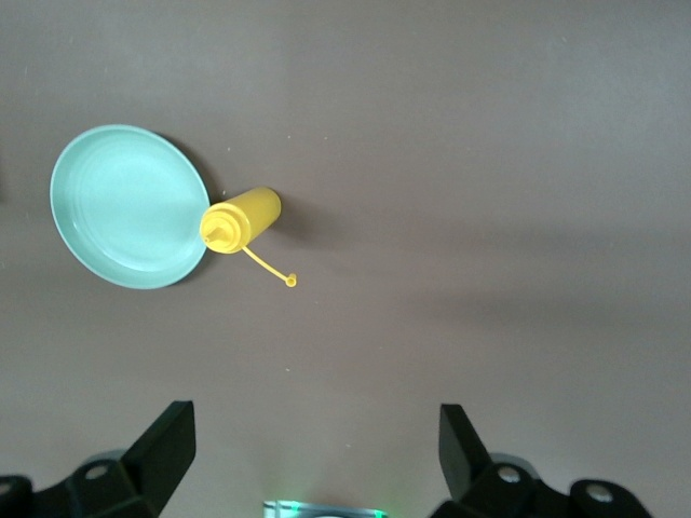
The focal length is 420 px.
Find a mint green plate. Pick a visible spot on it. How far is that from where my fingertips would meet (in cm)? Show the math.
Where the fingertips would meet: at (320, 412), depth: about 16.4 cm
Mint green plate: at (127, 196), depth: about 51.5 cm
Forward = object depth - fingertip depth = 51.5 - 16.4 = 35.1 cm
Right of the fingertips: about -26.2 cm
Down from the fingertips: about -13.9 cm
Distance = sqrt(forward^2 + right^2 + down^2) = sqrt(35.1^2 + (-26.2)^2 + (-13.9)^2) = 46.0 cm
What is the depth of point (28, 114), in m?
0.498
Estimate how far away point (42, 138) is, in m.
0.506
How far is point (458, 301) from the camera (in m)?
0.538
